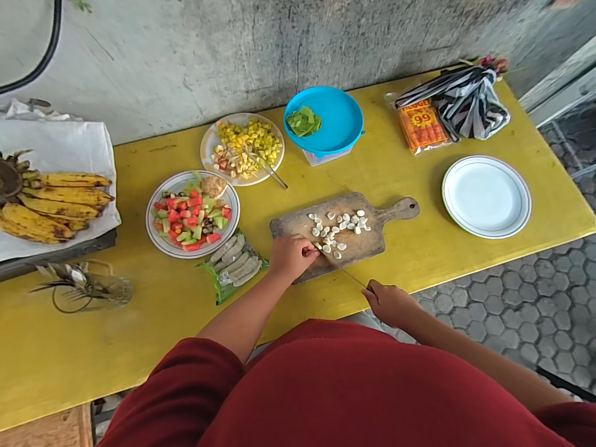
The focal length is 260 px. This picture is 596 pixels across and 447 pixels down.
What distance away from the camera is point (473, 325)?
4.357 ft

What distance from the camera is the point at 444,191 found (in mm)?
677

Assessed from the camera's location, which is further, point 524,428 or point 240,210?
point 240,210

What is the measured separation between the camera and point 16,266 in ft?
1.808

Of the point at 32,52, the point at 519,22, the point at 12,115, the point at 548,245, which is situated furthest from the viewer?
the point at 519,22

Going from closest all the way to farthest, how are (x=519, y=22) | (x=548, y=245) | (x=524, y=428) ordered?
(x=524, y=428)
(x=548, y=245)
(x=519, y=22)

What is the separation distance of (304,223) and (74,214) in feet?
1.555

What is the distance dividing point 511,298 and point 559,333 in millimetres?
269

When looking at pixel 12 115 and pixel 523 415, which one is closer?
pixel 523 415

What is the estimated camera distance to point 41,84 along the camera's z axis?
50.8cm

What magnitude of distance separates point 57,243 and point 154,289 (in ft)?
0.681

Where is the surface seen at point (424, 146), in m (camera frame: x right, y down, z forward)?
(0.349, -0.212, 0.713)

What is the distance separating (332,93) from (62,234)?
66.4cm

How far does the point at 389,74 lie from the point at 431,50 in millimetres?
122

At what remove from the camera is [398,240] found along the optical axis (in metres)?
0.641

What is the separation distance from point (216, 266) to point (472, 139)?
0.755 m

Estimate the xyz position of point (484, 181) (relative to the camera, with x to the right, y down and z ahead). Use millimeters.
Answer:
(489, -111, 679)

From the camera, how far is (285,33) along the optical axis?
56.4 cm

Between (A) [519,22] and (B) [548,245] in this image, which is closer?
(B) [548,245]

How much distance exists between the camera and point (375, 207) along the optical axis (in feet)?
2.177

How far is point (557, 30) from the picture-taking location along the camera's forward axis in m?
0.803

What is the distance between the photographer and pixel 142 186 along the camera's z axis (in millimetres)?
685

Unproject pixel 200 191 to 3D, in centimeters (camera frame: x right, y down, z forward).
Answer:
(-24.1, -7.8, 63.7)
